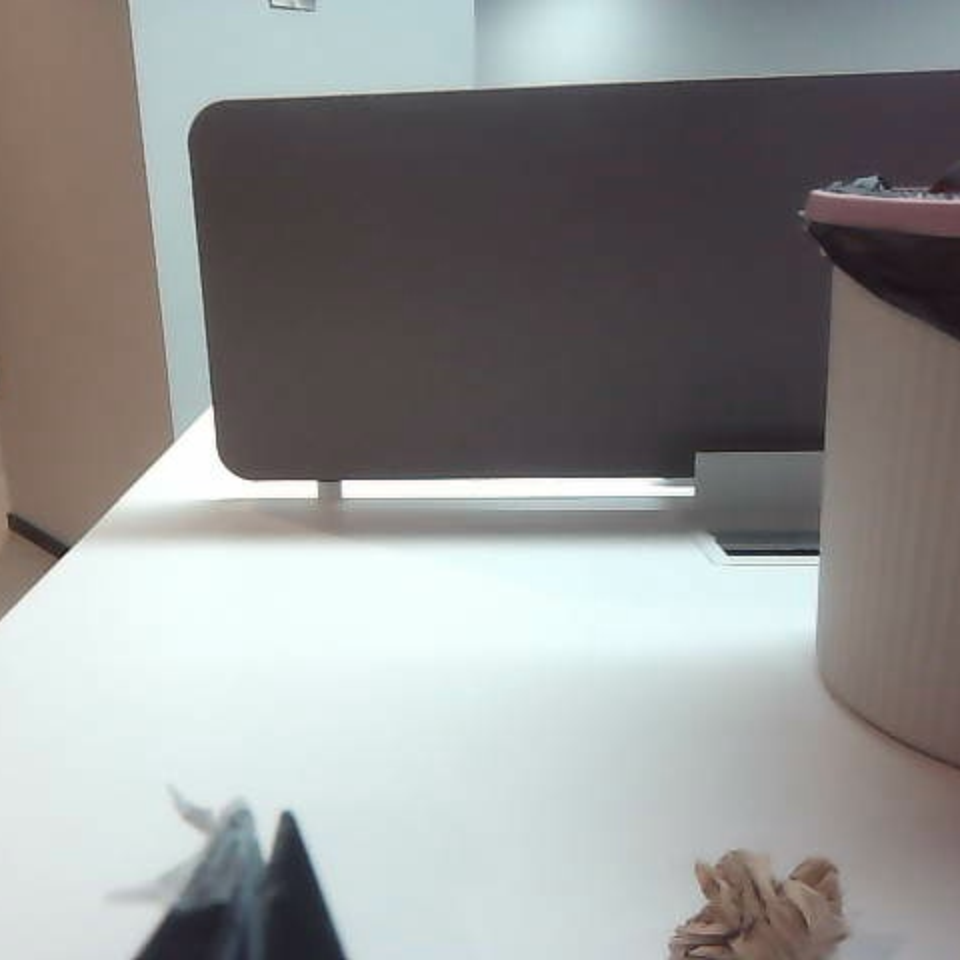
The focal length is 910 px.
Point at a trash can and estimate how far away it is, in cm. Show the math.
Location: (903, 523)
Endpoints: (890, 197), (890, 737)
Apparent size = 737 − 197 = 540 px
True size ≈ 26.3 cm
Depth = focal length × true size ÷ apparent size = 910 × 26.3 ÷ 540 = 44.3 cm
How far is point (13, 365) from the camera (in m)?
2.616
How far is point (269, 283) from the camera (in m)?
0.772
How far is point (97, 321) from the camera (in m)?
2.171
